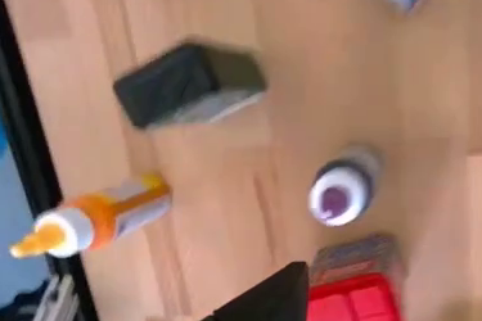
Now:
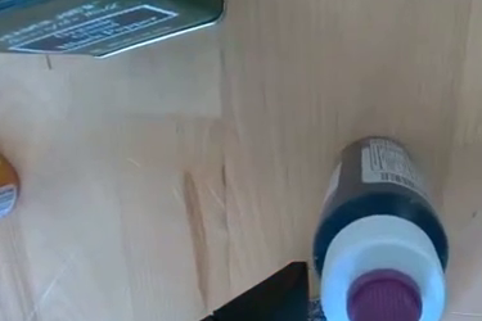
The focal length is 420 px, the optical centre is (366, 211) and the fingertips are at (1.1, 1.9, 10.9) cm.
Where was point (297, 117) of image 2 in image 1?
[312, 138]
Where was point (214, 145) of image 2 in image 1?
[269, 161]
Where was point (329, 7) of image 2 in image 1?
[320, 75]
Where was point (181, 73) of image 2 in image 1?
[248, 123]
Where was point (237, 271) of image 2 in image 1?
[288, 234]
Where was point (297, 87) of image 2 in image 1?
[309, 121]
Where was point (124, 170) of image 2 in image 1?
[223, 181]
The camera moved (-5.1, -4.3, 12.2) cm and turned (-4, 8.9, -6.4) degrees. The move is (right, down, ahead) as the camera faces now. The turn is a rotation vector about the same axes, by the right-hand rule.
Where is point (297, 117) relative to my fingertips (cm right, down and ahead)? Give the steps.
Match in image 1: (312, 138)
Lens distortion: small
Without the rotation = (312, 138) rotated by (4, -8.9, 6.4) degrees = (253, 95)
Parallax in x = 253 - 297 = -44 px
Pixels from centre = 253 - 366 = -113 px
Depth = (focal length × move right - pixels from centre × move ahead) / parallax = (420 × (-5.1) - (-113) × 12.2) / (-44) = (-2142 - (-1378.6)) / (-44) = -763.4 / (-44) = 17.3 cm
Right of the camera = (x - centre x) × depth / focal length = (297 - 366) × 17.3 / 420 = -2.8 cm
Down from the camera = (y - centre y) × depth / focal length = (117 - 211) × 17.3 / 420 = -3.9 cm
From the fingertips = (right, down, depth) - fingertips = (-2.8, -3.9, 17.3) - (1.1, 1.9, 10.9) = (-3.9, -5.8, 6.4) cm
Is that point where the fingertips would close? no
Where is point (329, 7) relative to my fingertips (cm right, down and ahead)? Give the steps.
Match in image 1: (320, 75)
Lens distortion: small
Without the rotation = (320, 75) rotated by (4, -8.9, 6.4) degrees = (268, 29)
Parallax in x = 268 - 329 = -61 px
Pixels from centre = 268 - 366 = -98 px
Depth = (focal length × move right - pixels from centre × move ahead) / parallax = (420 × (-5.1) - (-98) × 12.2) / (-61) = (-2142 - (-1195.6)) / (-61) = -946.4 / (-61) = 15.5 cm
Right of the camera = (x - centre x) × depth / focal length = (329 - 366) × 15.5 / 420 = -1.4 cm
Down from the camera = (y - centre y) × depth / focal length = (7 - 211) × 15.5 / 420 = -7.5 cm
From the fingertips = (right, down, depth) - fingertips = (-1.4, -7.5, 15.5) - (1.1, 1.9, 10.9) = (-2.5, -9.4, 4.6) cm
Is that point where the fingertips would close? no
